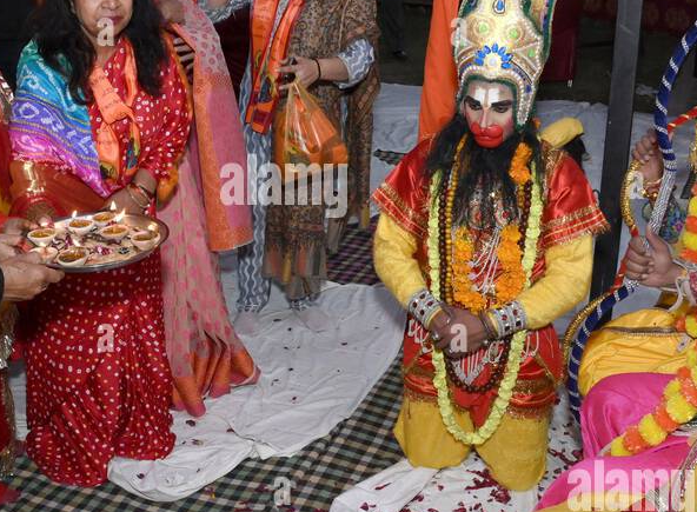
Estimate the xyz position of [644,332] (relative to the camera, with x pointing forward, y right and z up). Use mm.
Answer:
(3733, 1026, -265)

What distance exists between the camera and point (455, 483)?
402 centimetres

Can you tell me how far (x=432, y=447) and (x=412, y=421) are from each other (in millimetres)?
123

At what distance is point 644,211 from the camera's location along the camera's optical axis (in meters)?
5.60

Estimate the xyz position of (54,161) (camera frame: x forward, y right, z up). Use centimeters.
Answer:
(374, -106, 34)

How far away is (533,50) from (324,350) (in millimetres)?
2043

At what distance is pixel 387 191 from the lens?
3.93 meters

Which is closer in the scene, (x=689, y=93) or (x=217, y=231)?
(x=217, y=231)

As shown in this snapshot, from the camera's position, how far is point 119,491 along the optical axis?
396cm

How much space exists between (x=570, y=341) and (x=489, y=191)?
0.73 metres

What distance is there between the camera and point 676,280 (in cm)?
355

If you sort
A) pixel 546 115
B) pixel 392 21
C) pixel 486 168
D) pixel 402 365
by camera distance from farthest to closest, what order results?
1. pixel 392 21
2. pixel 546 115
3. pixel 402 365
4. pixel 486 168

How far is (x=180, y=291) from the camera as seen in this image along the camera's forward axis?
4478 millimetres

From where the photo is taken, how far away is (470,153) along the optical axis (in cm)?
375

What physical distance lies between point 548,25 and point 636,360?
1.18m

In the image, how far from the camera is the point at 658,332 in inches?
146

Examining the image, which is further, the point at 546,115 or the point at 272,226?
the point at 546,115

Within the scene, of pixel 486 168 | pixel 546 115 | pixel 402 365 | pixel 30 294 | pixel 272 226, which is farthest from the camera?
pixel 546 115

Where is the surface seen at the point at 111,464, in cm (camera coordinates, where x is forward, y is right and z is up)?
(408, -93, -82)

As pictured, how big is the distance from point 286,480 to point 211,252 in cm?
120

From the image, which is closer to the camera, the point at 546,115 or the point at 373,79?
the point at 373,79

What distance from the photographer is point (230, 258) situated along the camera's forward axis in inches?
237

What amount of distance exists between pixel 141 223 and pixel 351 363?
1.78 m
